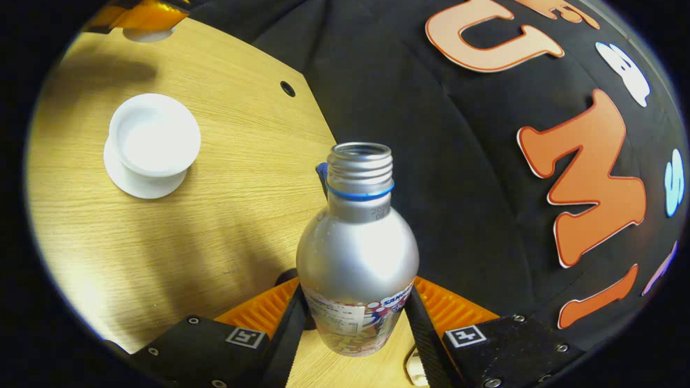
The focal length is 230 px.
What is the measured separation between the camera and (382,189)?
0.08 metres

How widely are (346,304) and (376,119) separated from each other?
46.6cm

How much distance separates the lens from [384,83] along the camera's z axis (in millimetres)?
450

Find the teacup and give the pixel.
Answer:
(153, 134)

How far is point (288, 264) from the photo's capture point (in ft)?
0.88

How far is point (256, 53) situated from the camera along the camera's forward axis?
1.517ft

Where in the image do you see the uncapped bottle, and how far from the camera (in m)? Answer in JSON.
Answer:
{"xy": [357, 258], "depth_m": 0.084}

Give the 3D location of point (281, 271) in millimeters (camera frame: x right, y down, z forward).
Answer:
(-78, 109, 255)

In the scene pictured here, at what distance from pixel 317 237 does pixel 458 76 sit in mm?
469

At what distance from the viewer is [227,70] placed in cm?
34.0

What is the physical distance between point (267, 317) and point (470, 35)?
2.032 feet

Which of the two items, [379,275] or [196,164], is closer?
[379,275]

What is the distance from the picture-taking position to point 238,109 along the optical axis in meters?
0.33

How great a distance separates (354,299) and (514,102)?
1.504ft

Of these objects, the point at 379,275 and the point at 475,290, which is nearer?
the point at 379,275

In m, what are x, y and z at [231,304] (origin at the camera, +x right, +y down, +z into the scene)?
(-0.113, 0.126, 0.176)

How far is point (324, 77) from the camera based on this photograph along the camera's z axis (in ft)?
1.81

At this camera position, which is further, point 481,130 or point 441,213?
point 441,213

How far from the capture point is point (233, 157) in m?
0.29
